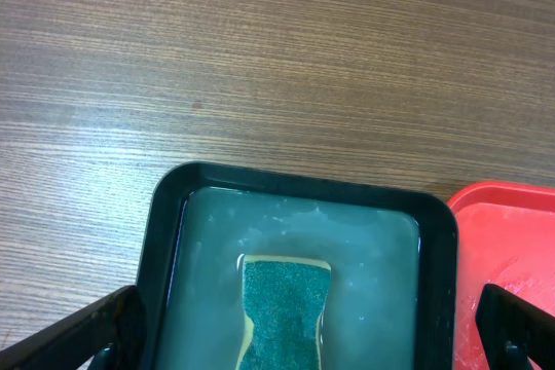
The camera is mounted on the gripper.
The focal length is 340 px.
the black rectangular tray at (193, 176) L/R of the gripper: left
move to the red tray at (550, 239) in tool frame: right 184 millimetres, down 78 millimetres and forward 140 millimetres
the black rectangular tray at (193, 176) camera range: 216 millimetres
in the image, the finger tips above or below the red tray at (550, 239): below
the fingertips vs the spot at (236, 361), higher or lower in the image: higher
